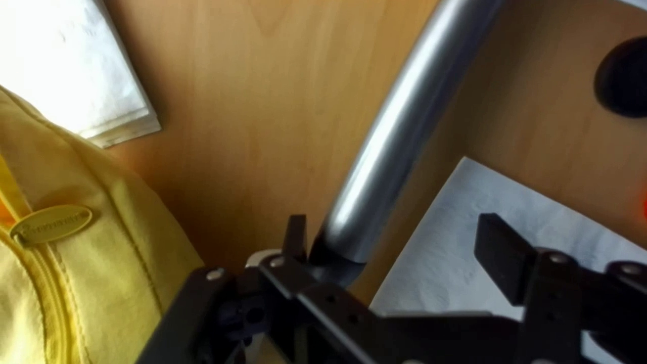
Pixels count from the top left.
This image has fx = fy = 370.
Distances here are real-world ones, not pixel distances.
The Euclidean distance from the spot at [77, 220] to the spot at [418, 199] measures 14.3 centimetres.
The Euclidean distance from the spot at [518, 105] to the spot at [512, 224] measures 5.5 centimetres.
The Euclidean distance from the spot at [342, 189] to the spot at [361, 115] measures 3.7 centimetres.
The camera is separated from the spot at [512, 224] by 17.4 centimetres.
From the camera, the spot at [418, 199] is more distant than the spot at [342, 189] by 2.3 centimetres.
